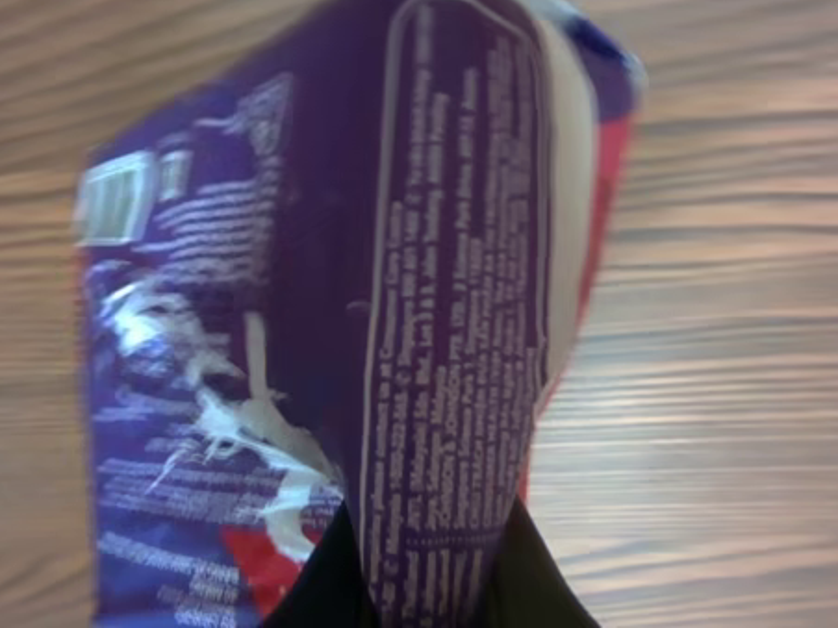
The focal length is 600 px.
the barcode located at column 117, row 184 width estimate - 2.3 cm
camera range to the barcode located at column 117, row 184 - 18.8 cm
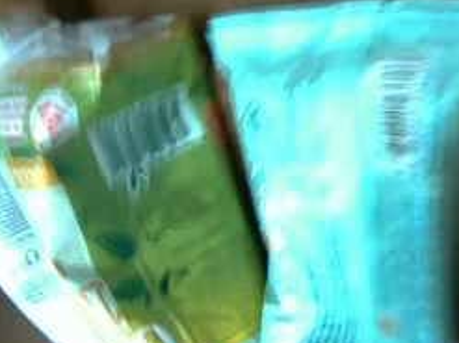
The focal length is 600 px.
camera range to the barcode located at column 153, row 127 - 18.5 cm
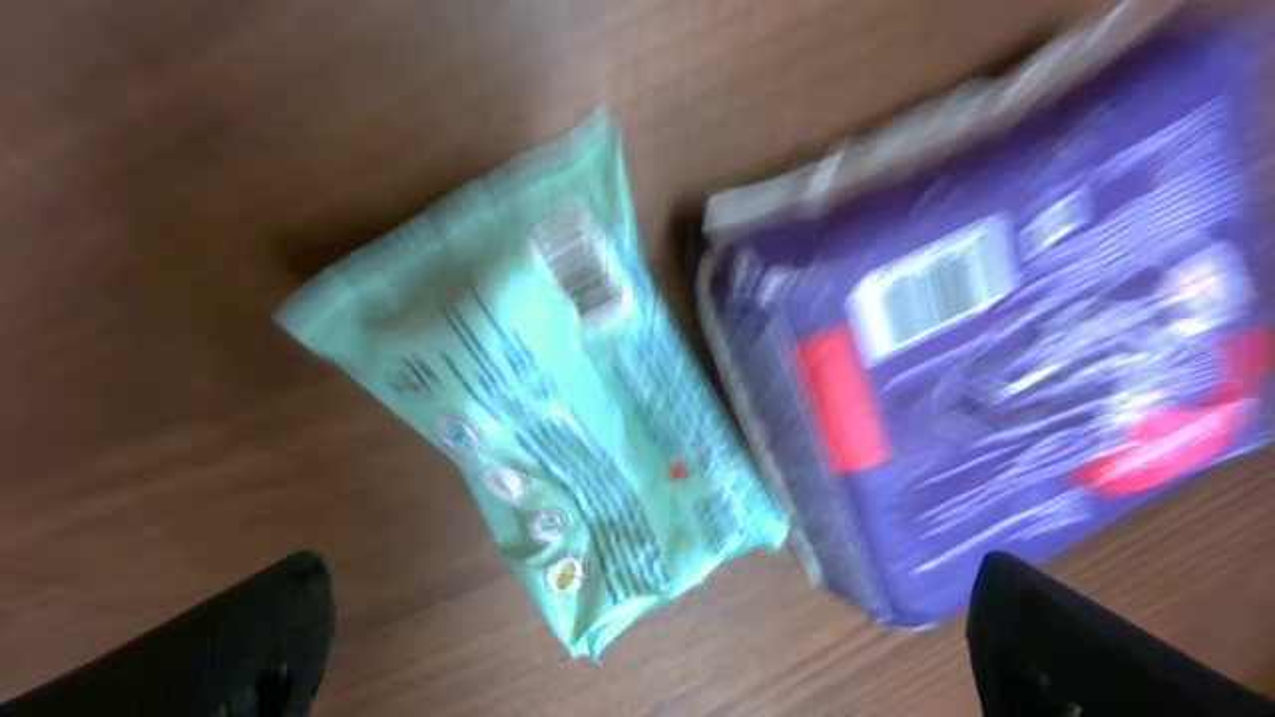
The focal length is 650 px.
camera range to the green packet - 14.6 cm
